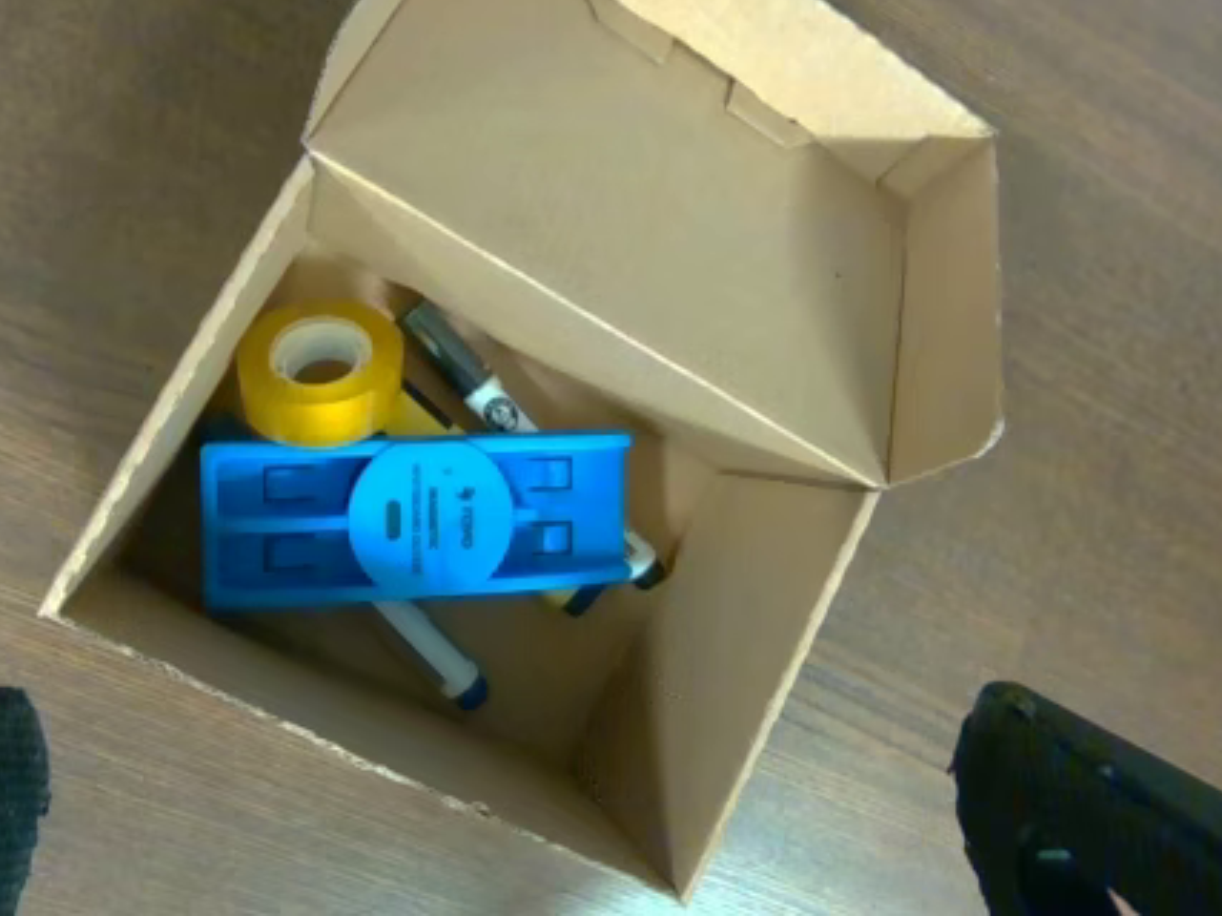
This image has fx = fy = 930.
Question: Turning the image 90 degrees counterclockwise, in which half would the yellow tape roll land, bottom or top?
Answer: Bottom

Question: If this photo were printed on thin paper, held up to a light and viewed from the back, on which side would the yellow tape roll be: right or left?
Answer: Right

